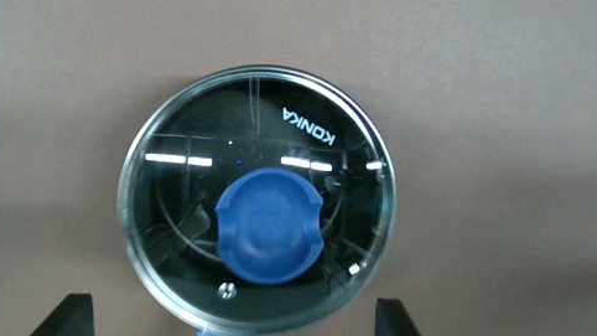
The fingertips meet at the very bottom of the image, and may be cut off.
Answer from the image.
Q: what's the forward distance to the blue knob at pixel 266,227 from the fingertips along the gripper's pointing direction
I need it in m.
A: 0.090 metres
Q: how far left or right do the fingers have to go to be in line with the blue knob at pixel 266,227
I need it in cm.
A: 1.1 centimetres right
